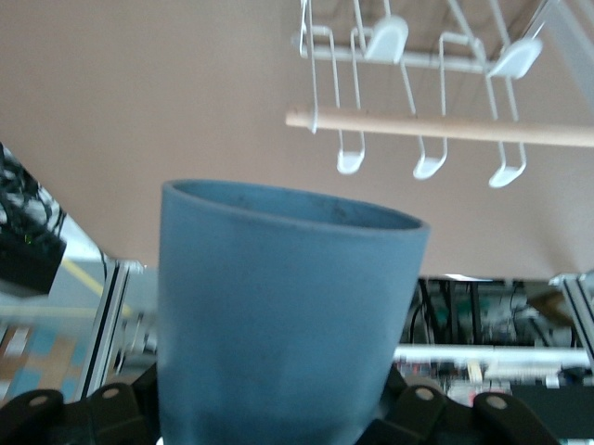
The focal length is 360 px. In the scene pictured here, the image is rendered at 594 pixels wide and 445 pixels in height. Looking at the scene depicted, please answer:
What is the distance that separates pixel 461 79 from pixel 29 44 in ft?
1.54

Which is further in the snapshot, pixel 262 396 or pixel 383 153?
pixel 383 153

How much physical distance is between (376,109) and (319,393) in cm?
41.4

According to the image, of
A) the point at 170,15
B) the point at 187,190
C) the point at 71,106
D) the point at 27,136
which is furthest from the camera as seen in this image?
the point at 27,136

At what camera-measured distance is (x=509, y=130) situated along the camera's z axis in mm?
237

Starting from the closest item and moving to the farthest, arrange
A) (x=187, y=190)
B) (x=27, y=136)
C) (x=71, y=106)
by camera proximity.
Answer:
(x=187, y=190)
(x=71, y=106)
(x=27, y=136)

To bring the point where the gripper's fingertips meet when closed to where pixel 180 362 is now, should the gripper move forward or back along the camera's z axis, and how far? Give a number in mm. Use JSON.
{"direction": "back", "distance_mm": 67}

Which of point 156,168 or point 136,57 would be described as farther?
point 156,168

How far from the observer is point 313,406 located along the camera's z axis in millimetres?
94

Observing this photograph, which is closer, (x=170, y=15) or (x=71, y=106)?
(x=170, y=15)

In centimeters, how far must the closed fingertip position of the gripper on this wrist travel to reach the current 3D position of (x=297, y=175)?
42.7

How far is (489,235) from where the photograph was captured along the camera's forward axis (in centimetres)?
73.8

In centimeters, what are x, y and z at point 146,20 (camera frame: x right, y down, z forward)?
(-15.1, -20.3, 35.1)

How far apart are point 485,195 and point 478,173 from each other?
0.07 meters

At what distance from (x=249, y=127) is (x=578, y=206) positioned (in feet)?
1.98

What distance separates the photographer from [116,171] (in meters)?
0.56

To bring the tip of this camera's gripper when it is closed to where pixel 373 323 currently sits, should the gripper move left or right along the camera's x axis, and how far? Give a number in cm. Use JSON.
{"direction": "right", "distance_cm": 2.9}

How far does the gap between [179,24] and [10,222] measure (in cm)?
50.9

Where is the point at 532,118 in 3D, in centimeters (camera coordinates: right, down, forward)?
(30.1, -14.0, 46.1)

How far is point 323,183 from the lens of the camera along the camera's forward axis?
0.58 meters

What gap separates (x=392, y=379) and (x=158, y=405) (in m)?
0.08

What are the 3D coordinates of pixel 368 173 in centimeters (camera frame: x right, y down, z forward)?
(10.7, -8.3, 56.5)

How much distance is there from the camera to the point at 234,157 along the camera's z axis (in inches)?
20.80

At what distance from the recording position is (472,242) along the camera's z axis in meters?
0.76

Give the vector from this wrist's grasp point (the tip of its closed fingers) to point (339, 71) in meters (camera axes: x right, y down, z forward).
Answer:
(0.054, -0.235, 0.236)

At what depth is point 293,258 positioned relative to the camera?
0.266 feet

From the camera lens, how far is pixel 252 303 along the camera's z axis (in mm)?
85
